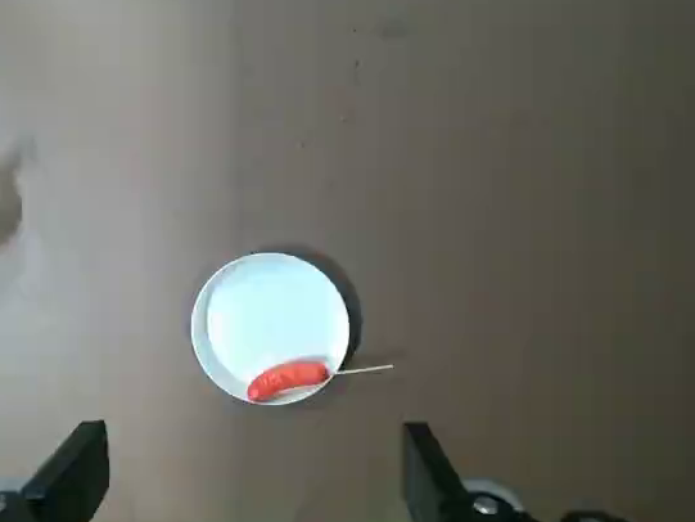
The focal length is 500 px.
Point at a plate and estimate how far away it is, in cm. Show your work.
Position in the image: (267, 311)
Edges: (194, 348), (342, 298)
Apparent size = √((342 − 194)² + (348 − 298)²) = 156 px
Real size ≈ 18.4 cm
Depth = focal length × real size / apparent size = 500 × 18.4 / 156 = 59.0 cm
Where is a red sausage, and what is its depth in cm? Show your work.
Position in the image: (288, 376)
Edges: (248, 390), (324, 366)
Apparent size = √((324 − 248)² + (390 − 366)²) = 80 px
Real size ≈ 9.4 cm
Depth = focal length × real size / apparent size = 500 × 9.4 / 80 = 58.8 cm
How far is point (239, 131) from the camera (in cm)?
56.2
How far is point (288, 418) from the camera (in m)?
0.611
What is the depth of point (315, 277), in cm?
57.1
